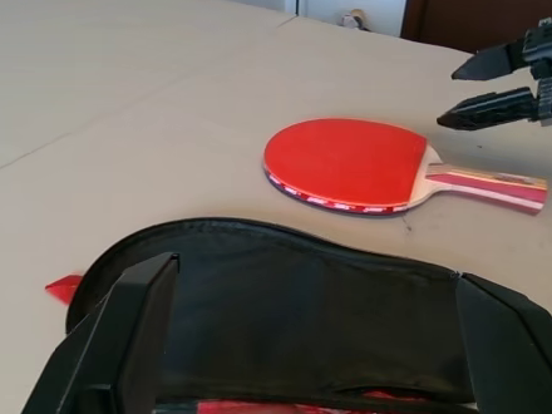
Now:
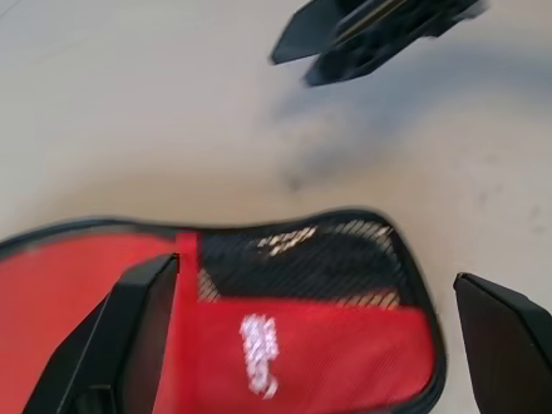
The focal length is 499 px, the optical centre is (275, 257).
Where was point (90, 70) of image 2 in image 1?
[261, 115]
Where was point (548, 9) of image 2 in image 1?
out of view
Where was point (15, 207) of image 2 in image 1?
[190, 195]
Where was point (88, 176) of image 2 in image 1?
[247, 187]
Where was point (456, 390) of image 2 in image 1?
hidden
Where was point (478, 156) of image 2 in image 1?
out of view
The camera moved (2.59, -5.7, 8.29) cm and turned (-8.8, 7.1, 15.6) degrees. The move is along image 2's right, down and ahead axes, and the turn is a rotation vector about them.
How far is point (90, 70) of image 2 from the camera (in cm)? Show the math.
Same point in image 1: (261, 115)
Lens distortion: small
Corrected for the turn = (261, 115) rotated by (8.8, -7.1, -15.6) degrees = (145, 44)
Parallax in x = 145 - 90 = 55 px
Pixels from centre = 145 - 275 = -130 px
Depth = (focal length × move right - pixels from centre × move ahead) / parallax = (499 × 2.59 - (-130) × 8.29) / 55 = (1292.41 - (-1077.7)) / 55 = 2370.11 / 55 = 43.1 cm
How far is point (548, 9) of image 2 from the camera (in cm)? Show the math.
Same point in image 1: out of view, so can't triangulate
Depth by eye ≈ 41.1 cm
